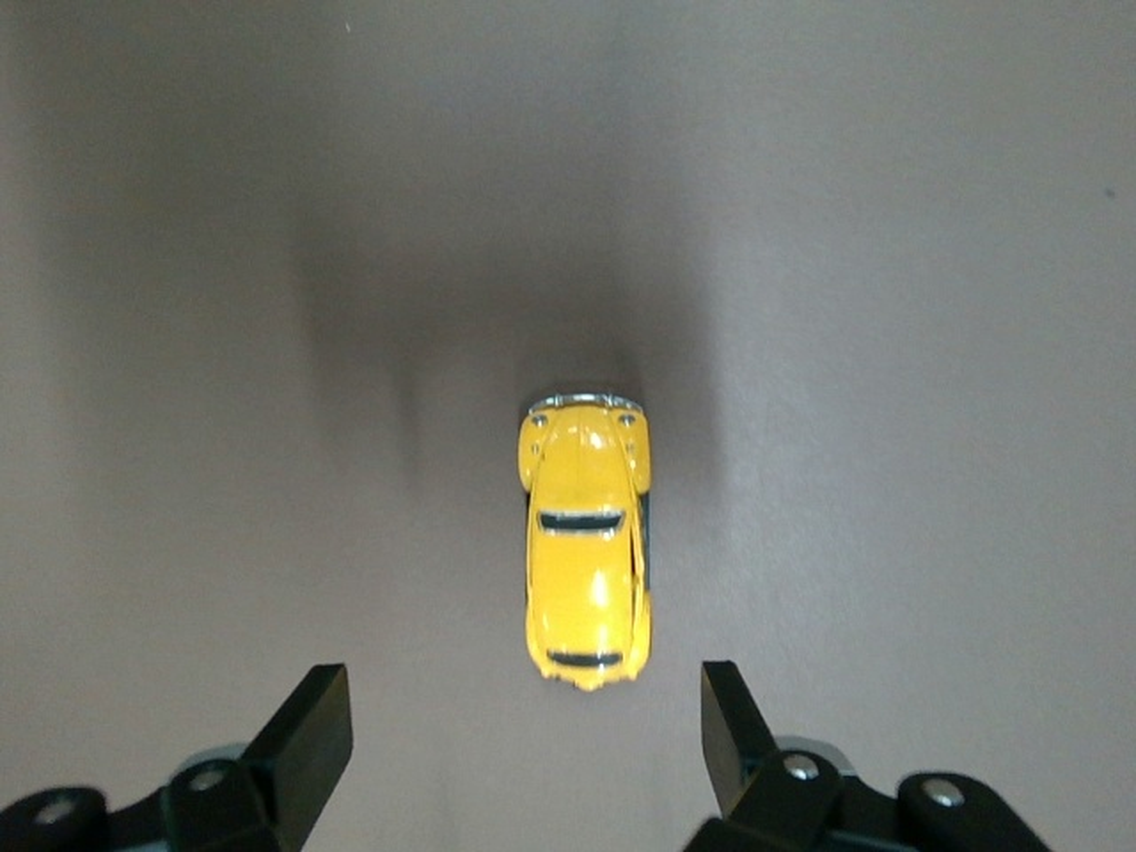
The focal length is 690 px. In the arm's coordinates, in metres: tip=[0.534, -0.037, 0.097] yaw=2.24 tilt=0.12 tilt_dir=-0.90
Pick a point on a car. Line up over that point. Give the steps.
Car: at (584, 542)
Spot straight below the gripper: (560, 590)
Offset right in the picture ≈ 0.009 m
Offset up in the picture ≈ 0.016 m
Picture right, in the arm's axes = (cos(yaw), sin(yaw)) = (cos(2.24), sin(2.24)) = (-0.620, 0.784)
Picture up, in the arm's axes = (-sin(yaw), cos(yaw)) = (-0.784, -0.620)
Move = offset right × picture right + offset up × picture up = 0.009 × (-0.620, 0.784) + 0.016 × (-0.784, -0.620) = (-0.018, -0.003) m
Target = tip + move = (0.534, -0.037) + (-0.018, -0.003) = (0.516, -0.040) m
Length of the move = √((-0.018)² + (-0.003)²) = 0.018 m
Lined up already (within 0.02 m)? 0.018 < 0.02, so yes
